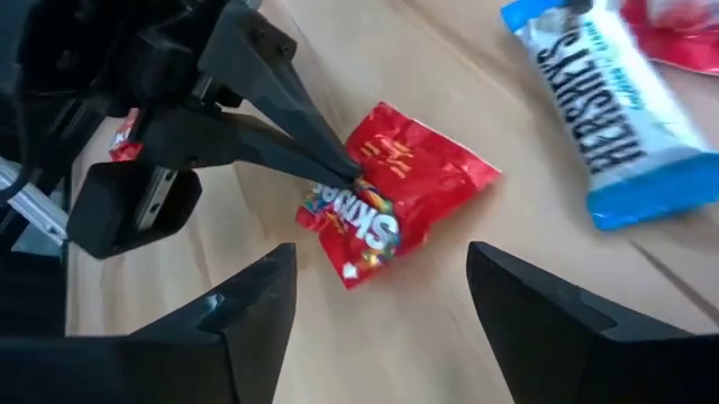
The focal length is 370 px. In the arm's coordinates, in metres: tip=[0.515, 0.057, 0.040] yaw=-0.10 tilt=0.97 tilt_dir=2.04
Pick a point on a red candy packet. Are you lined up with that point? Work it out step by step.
Red candy packet: at (373, 219)
Going straight down, the gripper lands at: (446, 280)
Gap right in the image ≈ -0.020 m
Gap up in the image ≈ 0.023 m
Image right, in the arm's axes = (cos(yaw), sin(yaw)) = (cos(-0.10), sin(-0.10)) = (0.995, -0.100)
Image up, in the arm's axes = (-sin(yaw), cos(yaw)) = (0.100, 0.995)
Move = gap right × image right + gap up × image up = -0.020 × (0.995, -0.100) + 0.023 × (0.100, 0.995) = (-0.018, 0.025) m
Target = tip + move = (0.515, 0.057) + (-0.018, 0.025) = (0.497, 0.082) m
Distance to move = √((-0.018)² + 0.025²) = 0.031 m
Lined up (within 0.02 m)? 0.031 ≥ 0.02, so no
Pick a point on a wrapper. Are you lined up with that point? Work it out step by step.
Wrapper: at (647, 156)
Going straight down, the gripper lands at: (446, 280)
Gap right in the image ≈ 0.068 m
Gap up in the image ≈ 0.025 m
Image right, in the arm's axes = (cos(yaw), sin(yaw)) = (cos(-0.10), sin(-0.10)) = (0.995, -0.100)
Image up, in the arm's axes = (-sin(yaw), cos(yaw)) = (0.100, 0.995)
Move = gap right × image right + gap up × image up = 0.068 × (0.995, -0.100) + 0.025 × (0.100, 0.995) = (0.070, 0.018) m
Target = tip + move = (0.515, 0.057) + (0.070, 0.018) = (0.585, 0.075) m
Distance to move = √(0.070² + 0.018²) = 0.072 m
Lined up (within 0.02 m)? 0.072 ≥ 0.02, so no
